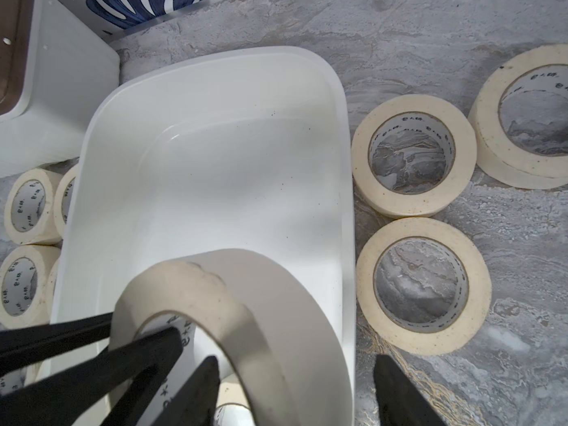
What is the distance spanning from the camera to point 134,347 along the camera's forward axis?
0.385ft

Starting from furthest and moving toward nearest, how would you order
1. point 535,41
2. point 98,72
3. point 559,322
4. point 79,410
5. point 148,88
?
point 98,72 → point 148,88 → point 535,41 → point 559,322 → point 79,410

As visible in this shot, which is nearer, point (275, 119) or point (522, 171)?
point (522, 171)

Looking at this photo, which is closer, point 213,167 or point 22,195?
point 213,167

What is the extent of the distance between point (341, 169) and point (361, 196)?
0.094 metres

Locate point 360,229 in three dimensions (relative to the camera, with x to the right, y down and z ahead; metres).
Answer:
(0.088, 0.017, 0.306)

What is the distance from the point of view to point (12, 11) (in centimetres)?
35.7

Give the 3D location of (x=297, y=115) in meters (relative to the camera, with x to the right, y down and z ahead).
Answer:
(0.018, -0.116, 0.350)

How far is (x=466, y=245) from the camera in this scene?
0.234 metres

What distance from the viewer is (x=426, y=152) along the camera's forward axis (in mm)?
294

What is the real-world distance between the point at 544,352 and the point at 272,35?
0.466 m

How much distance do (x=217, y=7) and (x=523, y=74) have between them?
43.0 centimetres

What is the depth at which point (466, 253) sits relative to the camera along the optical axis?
0.764 feet

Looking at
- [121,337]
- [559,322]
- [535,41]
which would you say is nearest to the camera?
[121,337]

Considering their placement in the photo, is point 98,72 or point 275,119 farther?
point 98,72

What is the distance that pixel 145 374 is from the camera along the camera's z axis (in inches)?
4.92

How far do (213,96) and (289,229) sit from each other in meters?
0.202

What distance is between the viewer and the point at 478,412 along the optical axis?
0.239 m

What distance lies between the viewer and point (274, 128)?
365 mm

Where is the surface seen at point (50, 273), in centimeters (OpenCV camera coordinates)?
(-35.8, 8.7, 44.2)

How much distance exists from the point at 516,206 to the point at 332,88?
210 mm

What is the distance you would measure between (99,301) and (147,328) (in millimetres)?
299

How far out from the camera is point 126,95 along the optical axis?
1.212 feet
